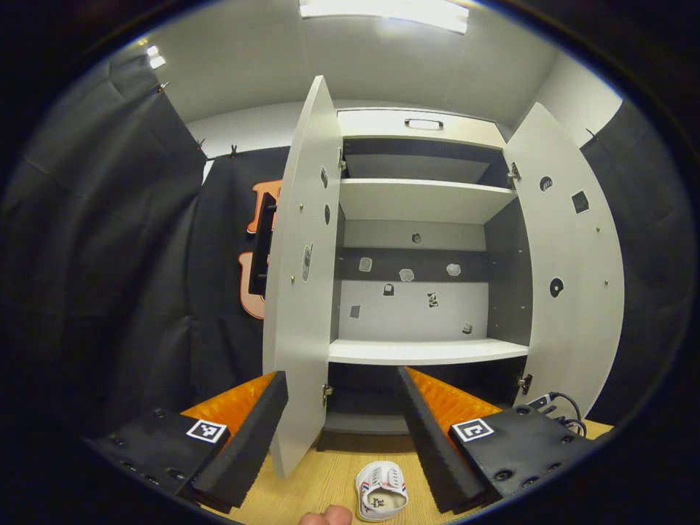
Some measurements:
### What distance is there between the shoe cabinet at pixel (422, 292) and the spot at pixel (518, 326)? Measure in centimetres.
roughly 33.5 cm

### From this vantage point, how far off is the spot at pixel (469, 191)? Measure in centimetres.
roughly 53.1 cm

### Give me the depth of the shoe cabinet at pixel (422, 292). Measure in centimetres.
roughly 72.5 cm

